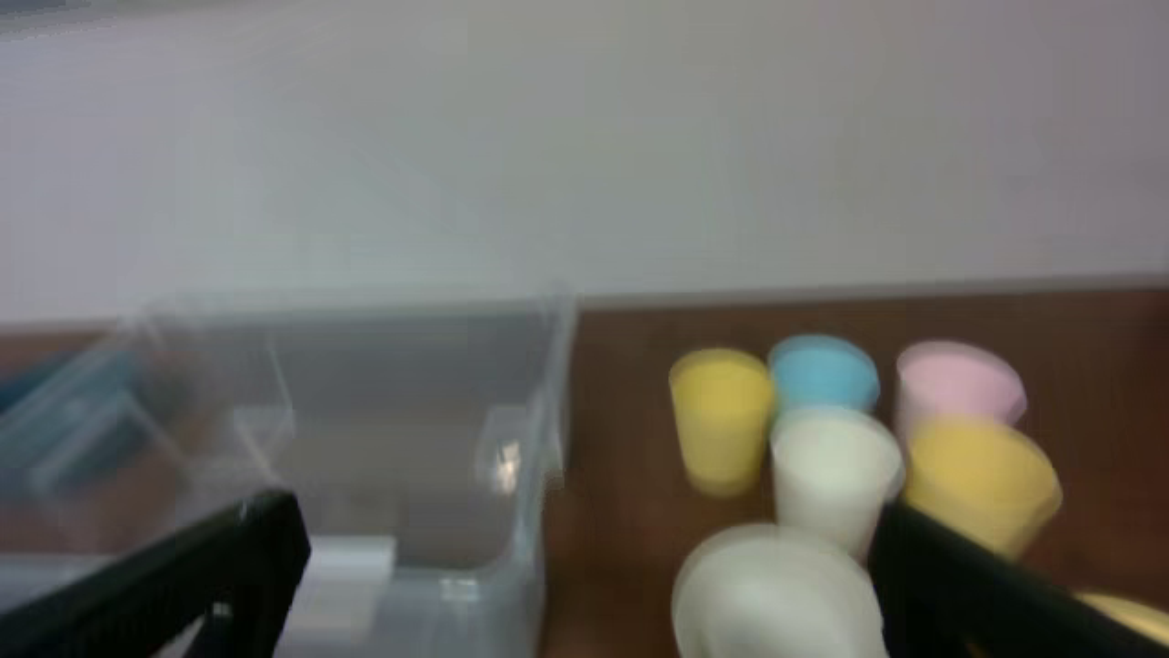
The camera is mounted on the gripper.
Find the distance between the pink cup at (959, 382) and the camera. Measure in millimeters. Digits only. 425
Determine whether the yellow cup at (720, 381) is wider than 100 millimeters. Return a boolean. false
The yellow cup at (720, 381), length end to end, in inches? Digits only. 4
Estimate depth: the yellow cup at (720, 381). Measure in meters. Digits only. 0.46
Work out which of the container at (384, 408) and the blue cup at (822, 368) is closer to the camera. blue cup
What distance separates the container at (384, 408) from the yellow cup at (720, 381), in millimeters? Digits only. 303
